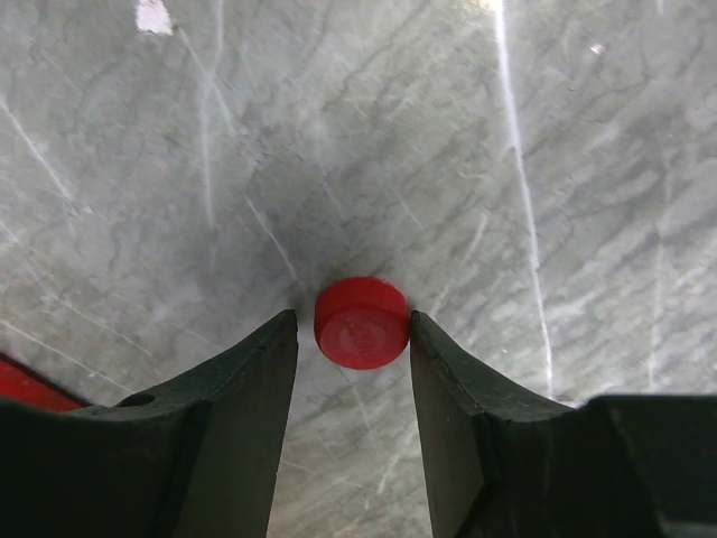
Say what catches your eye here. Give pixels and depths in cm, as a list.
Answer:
- veined grey counter (538, 135): 12.0 cm
- red cap (361, 323): 13.9 cm

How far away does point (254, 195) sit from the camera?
12.7 centimetres

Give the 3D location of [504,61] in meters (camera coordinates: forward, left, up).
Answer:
(0.110, -0.035, 0.051)

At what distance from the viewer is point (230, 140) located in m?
0.118

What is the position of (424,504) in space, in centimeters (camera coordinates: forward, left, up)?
(21.8, -2.8, -11.9)

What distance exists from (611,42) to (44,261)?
0.568 feet

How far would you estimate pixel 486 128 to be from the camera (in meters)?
0.119

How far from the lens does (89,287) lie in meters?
0.142

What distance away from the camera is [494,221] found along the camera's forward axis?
0.439 feet

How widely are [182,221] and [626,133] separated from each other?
0.129m

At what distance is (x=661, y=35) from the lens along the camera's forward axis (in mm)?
107

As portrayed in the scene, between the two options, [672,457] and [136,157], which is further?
[136,157]

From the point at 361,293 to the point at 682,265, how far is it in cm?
10.7

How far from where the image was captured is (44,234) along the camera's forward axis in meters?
0.132

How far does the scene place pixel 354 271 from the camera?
142 millimetres

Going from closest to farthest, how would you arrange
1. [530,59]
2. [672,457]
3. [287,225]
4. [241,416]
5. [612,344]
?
[672,457], [241,416], [530,59], [287,225], [612,344]

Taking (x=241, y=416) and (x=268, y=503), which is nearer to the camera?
(x=241, y=416)

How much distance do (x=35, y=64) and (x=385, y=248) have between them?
102 mm
